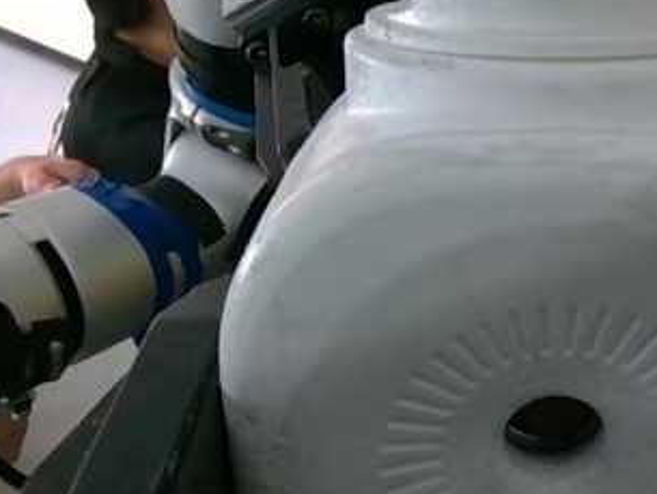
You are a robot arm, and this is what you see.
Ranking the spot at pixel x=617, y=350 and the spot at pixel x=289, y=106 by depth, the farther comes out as the spot at pixel x=289, y=106.
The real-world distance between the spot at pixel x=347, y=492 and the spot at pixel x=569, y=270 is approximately three centimetres.
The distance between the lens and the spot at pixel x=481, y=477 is seven centimetres.
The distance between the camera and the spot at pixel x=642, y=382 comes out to seven centimetres.
